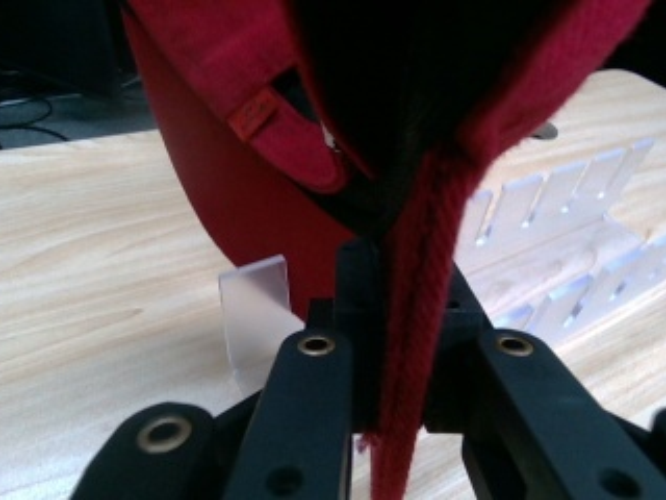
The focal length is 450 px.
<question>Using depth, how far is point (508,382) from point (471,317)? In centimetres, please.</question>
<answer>1.6</answer>
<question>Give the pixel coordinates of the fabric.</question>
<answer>(417,313)</answer>
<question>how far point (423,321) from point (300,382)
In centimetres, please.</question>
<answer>2.1</answer>
